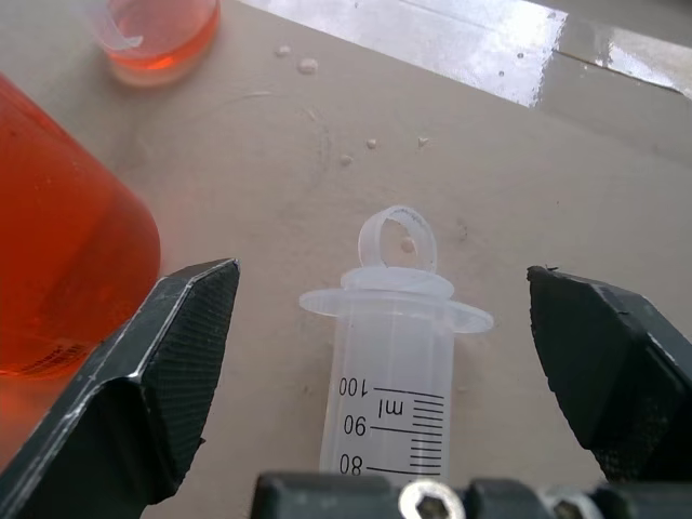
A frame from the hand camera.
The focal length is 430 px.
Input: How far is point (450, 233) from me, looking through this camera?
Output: roughly 6.4 in
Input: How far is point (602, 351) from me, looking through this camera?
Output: roughly 2.8 in
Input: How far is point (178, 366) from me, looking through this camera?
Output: roughly 2.6 in
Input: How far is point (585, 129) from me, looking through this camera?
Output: roughly 7.0 in
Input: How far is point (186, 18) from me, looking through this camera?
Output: roughly 7.9 in
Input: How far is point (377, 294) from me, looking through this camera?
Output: roughly 5.1 in
